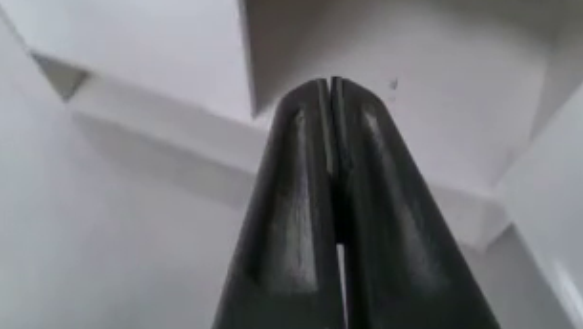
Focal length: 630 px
In camera coordinates, the spot at 195,215 has a depth of 84 cm.
Along the camera's viewing axis, the spot at 153,134 is 87 cm out.
Seen from the camera, the spot at 314,50 lies at a depth of 75 cm.
By my estimate, the spot at 511,123 is 71 cm from the camera.
A string stretched from the spot at 511,123 to the spot at 459,106 would measure 6 cm.
The spot at 459,106 has a depth from the camera of 72 cm.
